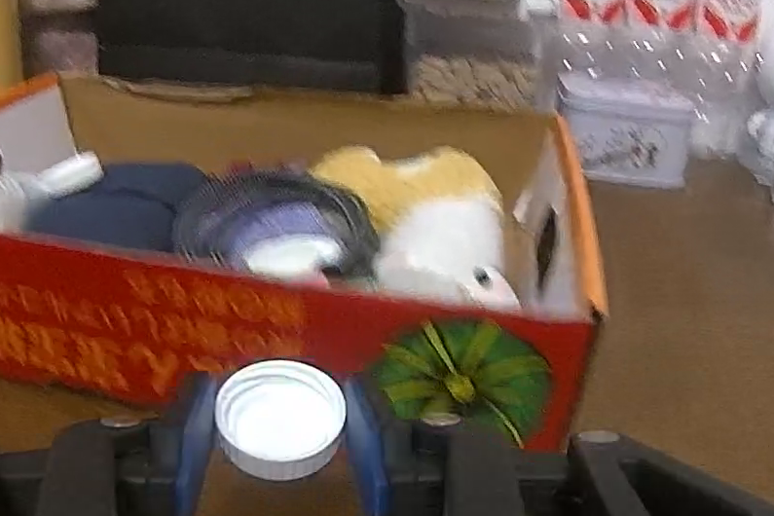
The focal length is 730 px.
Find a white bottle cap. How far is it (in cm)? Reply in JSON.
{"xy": [77, 173], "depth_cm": 34.3}
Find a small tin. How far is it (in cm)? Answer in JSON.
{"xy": [628, 126], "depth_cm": 48.5}
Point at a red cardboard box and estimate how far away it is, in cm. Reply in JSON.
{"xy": [18, 306], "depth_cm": 25.3}
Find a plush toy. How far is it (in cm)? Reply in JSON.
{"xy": [433, 204], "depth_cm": 31.8}
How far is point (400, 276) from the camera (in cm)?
26.3
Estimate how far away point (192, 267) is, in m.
0.221
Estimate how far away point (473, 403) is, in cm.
21.2
